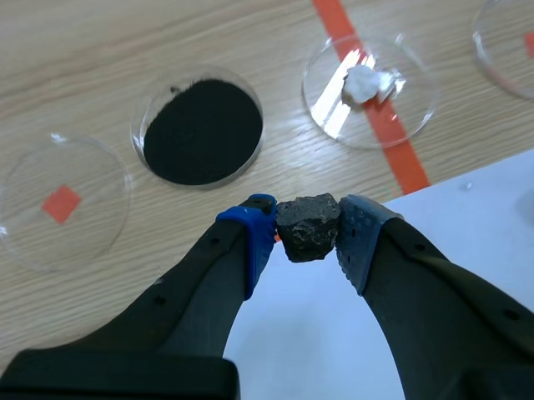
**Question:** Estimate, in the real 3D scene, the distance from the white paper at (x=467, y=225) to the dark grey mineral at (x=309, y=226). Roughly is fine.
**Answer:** 14 cm

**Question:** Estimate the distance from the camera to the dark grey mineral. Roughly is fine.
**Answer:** 13 cm

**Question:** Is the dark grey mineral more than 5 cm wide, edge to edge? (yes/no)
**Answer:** No

